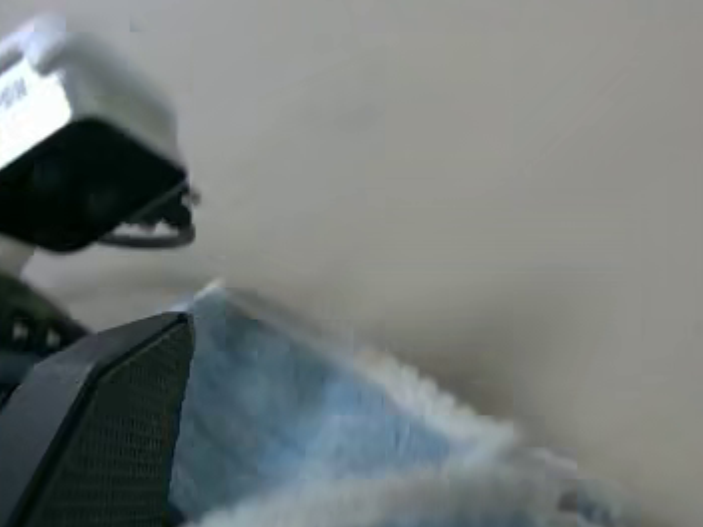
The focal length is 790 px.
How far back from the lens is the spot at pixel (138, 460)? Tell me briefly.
The spot at pixel (138, 460) sits 8.3 cm from the camera.
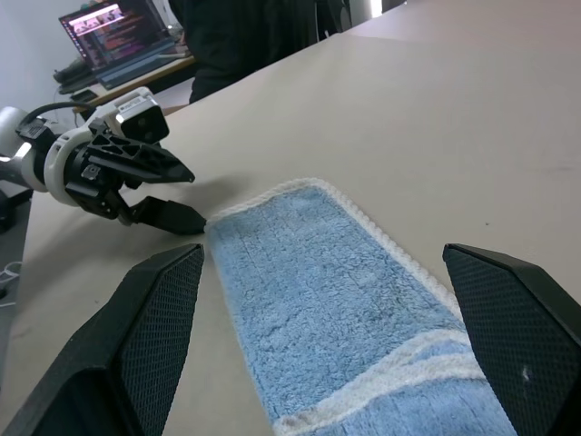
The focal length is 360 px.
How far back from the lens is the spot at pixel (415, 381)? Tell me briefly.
The spot at pixel (415, 381) sits 15.3 cm from the camera.
